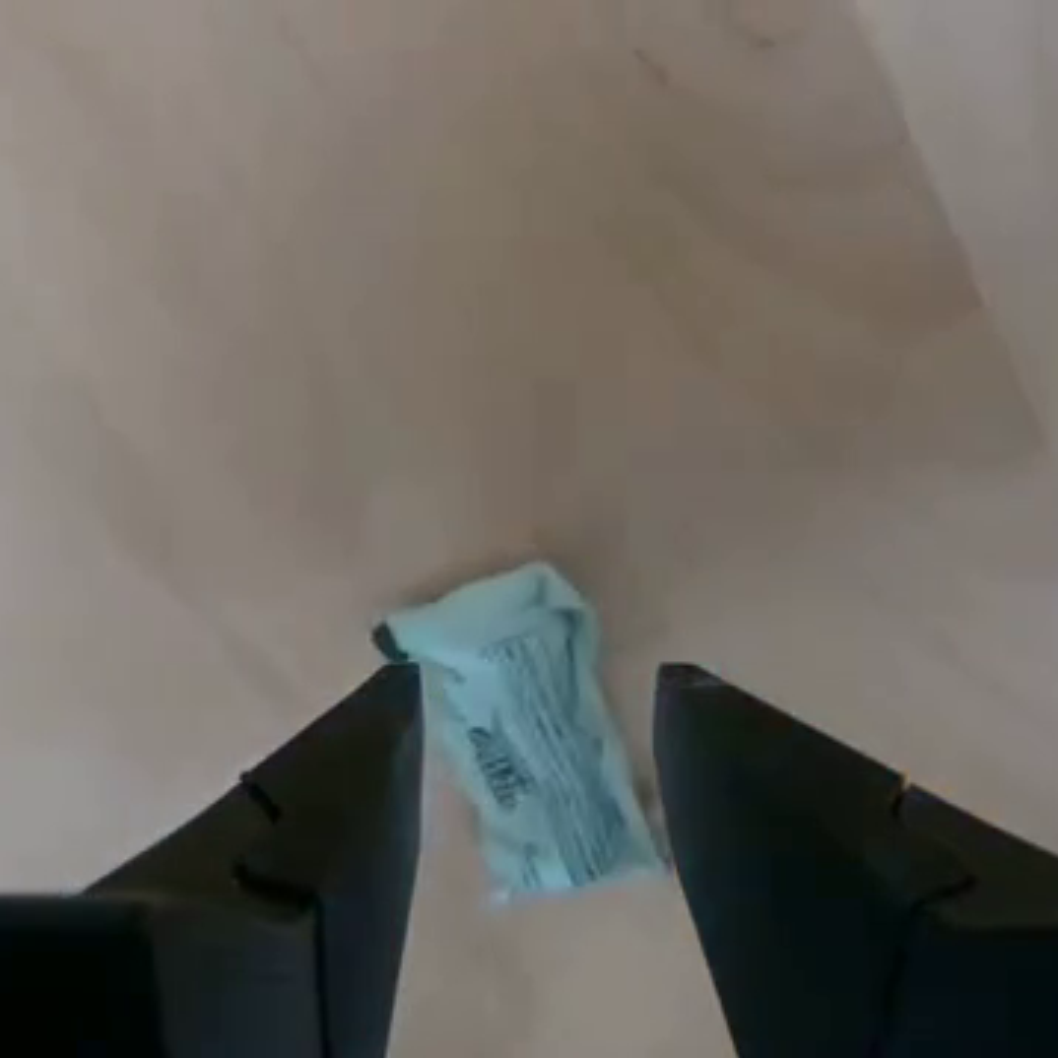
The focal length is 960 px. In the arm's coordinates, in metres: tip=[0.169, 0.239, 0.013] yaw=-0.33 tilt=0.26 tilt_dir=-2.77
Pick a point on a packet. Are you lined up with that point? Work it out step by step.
Packet: at (530, 746)
Going straight down, the gripper lands at: (553, 606)
Offset right in the image ≈ -0.001 m
Offset up in the image ≈ -0.025 m
Image right, in the arm's axes = (cos(yaw), sin(yaw)) = (cos(-0.33), sin(-0.33)) = (0.946, -0.324)
Image up, in the arm's axes = (-sin(yaw), cos(yaw)) = (0.324, 0.946)
Move = offset right * image right + offset up * image up = -0.001 * (0.946, -0.324) + (-0.025) * (0.324, 0.946) = (-0.009, -0.023) m
New position = tip + move = (0.169, 0.239) + (-0.009, -0.023) = (0.160, 0.216) m
Length of the move = sqrt((-0.009)^2 + (-0.023)^2) = 0.025 m
Lined up (within 0.02 m)? 0.025 >= 0.02, so no
